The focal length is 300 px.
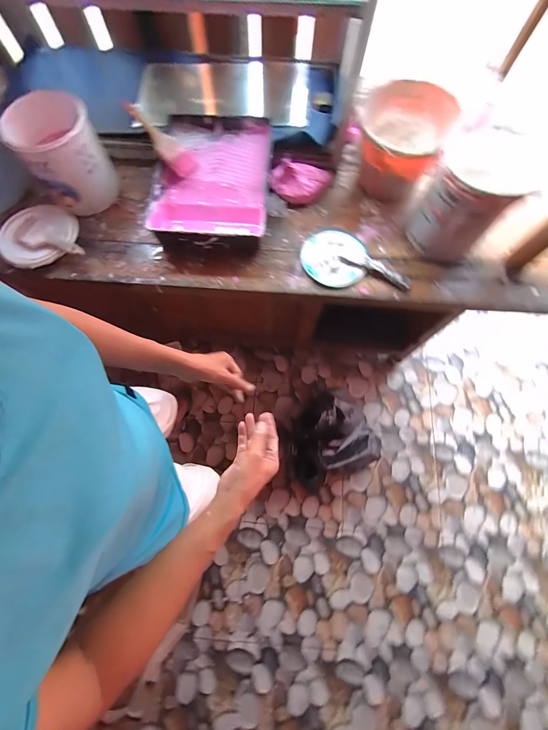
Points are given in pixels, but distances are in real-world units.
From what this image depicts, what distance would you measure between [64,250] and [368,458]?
3.982ft

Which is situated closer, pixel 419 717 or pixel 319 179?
pixel 319 179

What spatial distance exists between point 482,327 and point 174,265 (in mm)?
1477

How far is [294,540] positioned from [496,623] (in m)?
0.826

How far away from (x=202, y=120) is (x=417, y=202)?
608 millimetres

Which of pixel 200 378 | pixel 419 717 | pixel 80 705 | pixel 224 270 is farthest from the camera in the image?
pixel 419 717

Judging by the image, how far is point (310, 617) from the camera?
1.163 metres

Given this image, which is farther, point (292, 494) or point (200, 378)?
point (292, 494)

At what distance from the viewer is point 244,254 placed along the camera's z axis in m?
0.758

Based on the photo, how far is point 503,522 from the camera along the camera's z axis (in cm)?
129.9

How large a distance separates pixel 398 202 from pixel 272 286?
1.447 ft

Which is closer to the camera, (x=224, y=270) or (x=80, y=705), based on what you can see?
(x=80, y=705)

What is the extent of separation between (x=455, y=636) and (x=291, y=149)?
1.768 meters

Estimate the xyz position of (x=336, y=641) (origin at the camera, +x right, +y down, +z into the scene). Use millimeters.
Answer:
(231, 1048, 1144)

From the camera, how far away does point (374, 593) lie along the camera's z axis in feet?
3.839

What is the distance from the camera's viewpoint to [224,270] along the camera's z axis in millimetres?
752

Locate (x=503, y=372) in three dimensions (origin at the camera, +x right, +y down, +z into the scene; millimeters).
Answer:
(1076, 29, 1468)

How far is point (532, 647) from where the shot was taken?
3.649ft

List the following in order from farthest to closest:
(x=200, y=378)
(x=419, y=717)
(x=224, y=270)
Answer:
(x=419, y=717) → (x=224, y=270) → (x=200, y=378)

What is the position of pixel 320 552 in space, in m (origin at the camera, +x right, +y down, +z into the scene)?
(0.181, 0.752, 1.210)

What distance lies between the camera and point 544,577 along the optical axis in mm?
1242

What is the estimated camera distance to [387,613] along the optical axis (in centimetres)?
116.9

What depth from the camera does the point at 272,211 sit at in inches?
31.78
